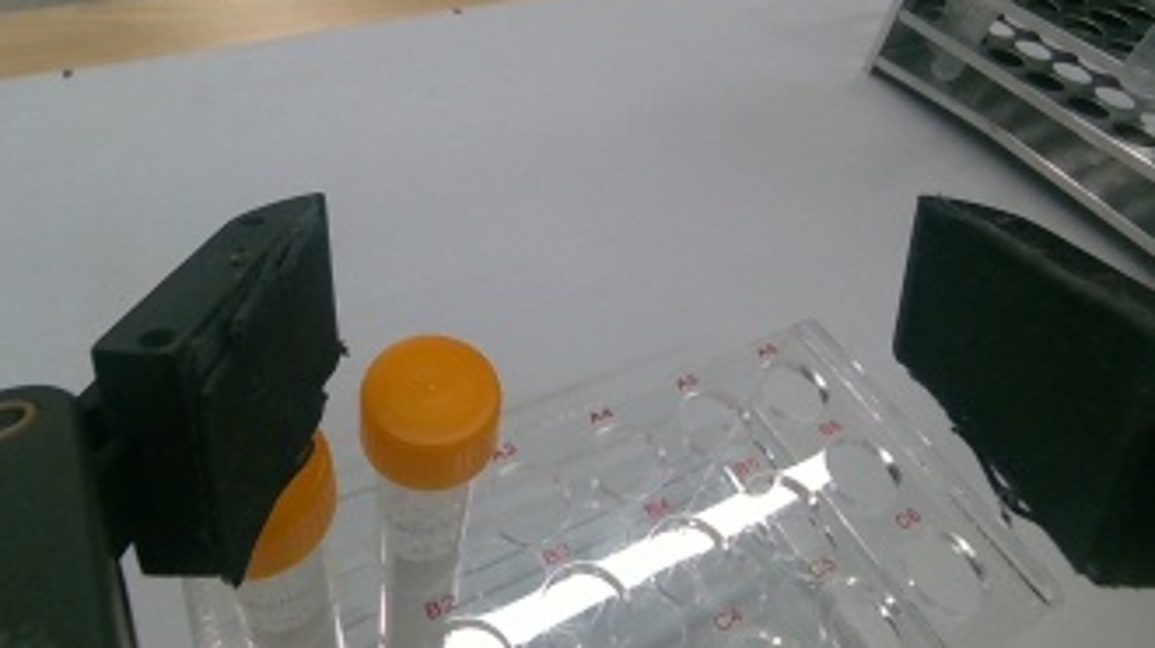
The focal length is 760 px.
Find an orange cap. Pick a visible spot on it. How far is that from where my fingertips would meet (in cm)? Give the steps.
Where the fingertips would meet: pixel (605, 241), depth: about 11.2 cm
Orange cap: pixel (432, 394), depth: about 11.0 cm
Ahead = object depth - fingertip depth = 11.0 - 11.2 = -0.2 cm
Right of the fingertips: about -2.5 cm
Down from the fingertips: about 2.2 cm
Total distance = sqrt(ahead^2 + right^2 + down^2) = sqrt((-0.2)^2 + (-2.5)^2 + 2.2^2) = 3.3 cm
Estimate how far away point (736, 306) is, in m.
0.299
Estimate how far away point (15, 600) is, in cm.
4.4
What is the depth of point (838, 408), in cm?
18.2
